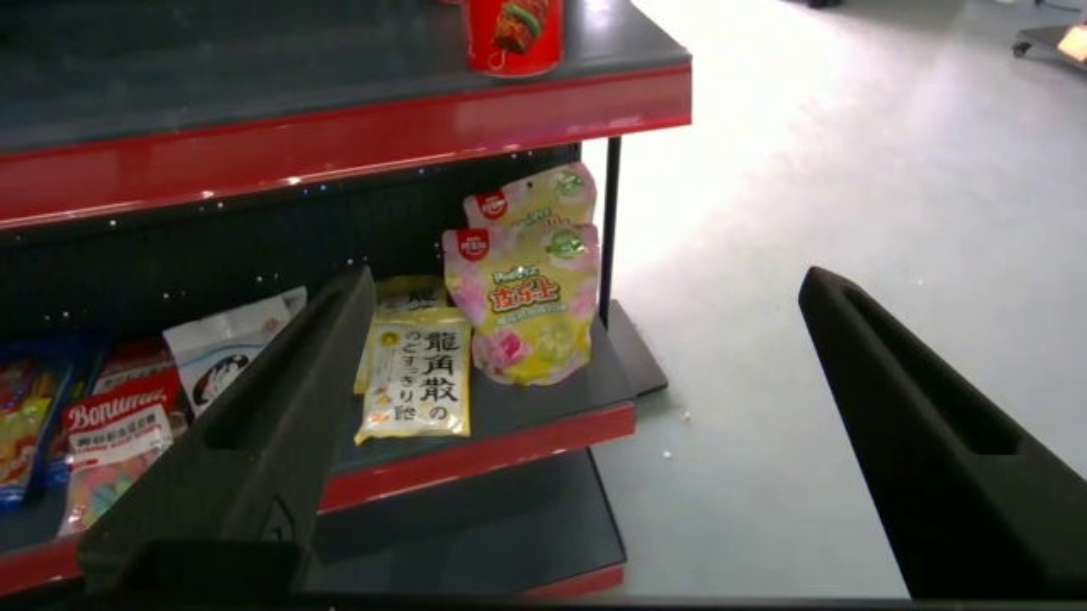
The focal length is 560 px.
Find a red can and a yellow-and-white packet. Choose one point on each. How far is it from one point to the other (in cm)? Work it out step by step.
Red can: at (510, 34), depth ≈ 34.3 cm
Yellow-and-white packet: at (416, 382), depth ≈ 68.0 cm
Difference in the image plane ≈ 29.5 cm
Depth difference = 68.0 - 34.3 = 33.7 cm
Distance = sqrt(difference in the image plane^2 + depth difference^2) = sqrt(29.5^2 + 33.7^2) = 44.8 cm
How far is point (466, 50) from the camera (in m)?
0.394
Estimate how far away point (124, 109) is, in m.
0.344
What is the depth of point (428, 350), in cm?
71.8
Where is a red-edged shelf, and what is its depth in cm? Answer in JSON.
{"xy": [340, 145], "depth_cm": 34.5}
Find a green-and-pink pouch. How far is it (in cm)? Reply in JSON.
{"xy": [518, 314], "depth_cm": 64.4}
